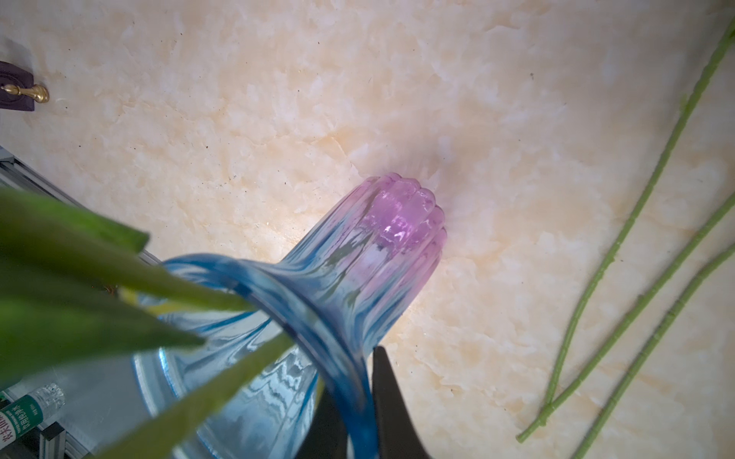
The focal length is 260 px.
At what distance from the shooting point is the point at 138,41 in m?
0.333

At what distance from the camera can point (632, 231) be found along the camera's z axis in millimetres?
227

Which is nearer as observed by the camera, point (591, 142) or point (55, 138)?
point (591, 142)

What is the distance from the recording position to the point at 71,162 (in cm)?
41.2

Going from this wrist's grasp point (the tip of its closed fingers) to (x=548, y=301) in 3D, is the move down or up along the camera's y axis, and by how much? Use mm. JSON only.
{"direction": "down", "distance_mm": 25}

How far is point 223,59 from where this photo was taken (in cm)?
30.4

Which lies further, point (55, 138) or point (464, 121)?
point (55, 138)

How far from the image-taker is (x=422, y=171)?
26.6cm

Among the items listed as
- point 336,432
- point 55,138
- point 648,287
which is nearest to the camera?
point 336,432

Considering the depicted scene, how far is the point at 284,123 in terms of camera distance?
0.298 meters

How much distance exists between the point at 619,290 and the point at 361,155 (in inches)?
10.81

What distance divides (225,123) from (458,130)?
0.898 feet

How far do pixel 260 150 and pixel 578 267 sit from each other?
0.359m

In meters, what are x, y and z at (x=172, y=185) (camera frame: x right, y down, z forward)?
(-0.264, -0.045, 0.363)

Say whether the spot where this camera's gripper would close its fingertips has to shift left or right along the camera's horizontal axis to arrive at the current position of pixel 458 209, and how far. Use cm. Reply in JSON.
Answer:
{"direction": "right", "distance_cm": 10.1}

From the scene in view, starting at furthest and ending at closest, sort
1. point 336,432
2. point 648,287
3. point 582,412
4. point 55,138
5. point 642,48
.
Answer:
point 55,138 → point 582,412 → point 648,287 → point 642,48 → point 336,432

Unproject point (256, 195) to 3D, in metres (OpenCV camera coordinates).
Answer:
(-0.131, -0.029, 0.328)

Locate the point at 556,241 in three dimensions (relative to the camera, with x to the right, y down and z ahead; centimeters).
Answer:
(18.9, 1.9, 24.5)

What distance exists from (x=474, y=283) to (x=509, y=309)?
0.043m

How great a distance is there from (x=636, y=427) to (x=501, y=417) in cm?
12.1

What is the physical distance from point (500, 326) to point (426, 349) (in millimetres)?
86

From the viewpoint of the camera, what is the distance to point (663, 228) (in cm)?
22.1

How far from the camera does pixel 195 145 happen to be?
1.113 ft

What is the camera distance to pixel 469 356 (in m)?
0.290

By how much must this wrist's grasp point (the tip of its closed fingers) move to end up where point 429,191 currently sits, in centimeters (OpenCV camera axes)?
(7.3, -7.9, 17.1)

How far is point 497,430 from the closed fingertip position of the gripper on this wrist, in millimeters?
314

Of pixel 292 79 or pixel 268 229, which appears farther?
pixel 268 229
